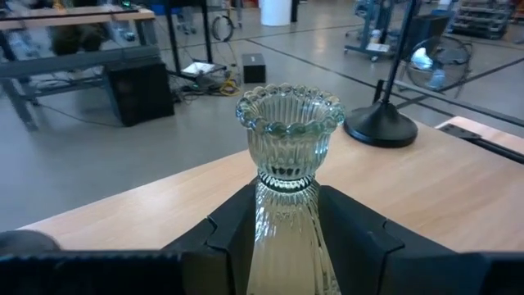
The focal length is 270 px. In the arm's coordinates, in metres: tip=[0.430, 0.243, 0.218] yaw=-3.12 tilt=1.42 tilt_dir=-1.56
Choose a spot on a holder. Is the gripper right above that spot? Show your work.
Holder: pixel (288, 177)
Spot straight below the gripper: (288, 196)
Error right in the picture ≈ -0.002 m
Error up in the picture ≈ -0.006 m, ignoring height (the point only appears above the landing spot because of the viewpoint)
Picture right, in the arm's axes = (cos(yaw), sin(yaw)) = (cos(-3.12), sin(-3.12)) = (-1.000, -0.022)
Picture up, in the arm's axes = (-sin(yaw), cos(yaw)) = (0.022, -1.000)
Move = error right × picture right + error up × picture up = -0.002 × (-1.000, -0.022) + (-0.006) × (0.022, -1.000) = (0.002, 0.006) m
Target = tip + move = (0.430, 0.243) + (0.002, 0.006) = (0.432, 0.249) m
Length of the move = √(0.002² + 0.006²) = 0.006 m
Lined up (within 0.02 m)? 0.006 < 0.02, so yes
